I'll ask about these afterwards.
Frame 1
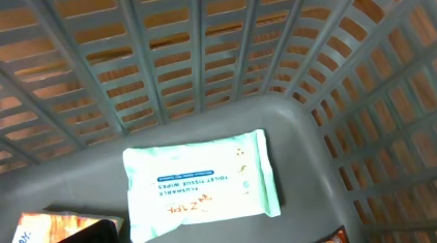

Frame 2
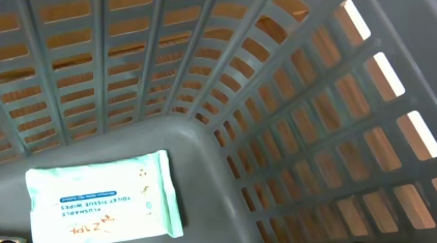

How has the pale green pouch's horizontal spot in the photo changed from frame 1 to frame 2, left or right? Left
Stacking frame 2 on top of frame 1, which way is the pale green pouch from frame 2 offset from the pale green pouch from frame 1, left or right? Left
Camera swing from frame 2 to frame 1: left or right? Left
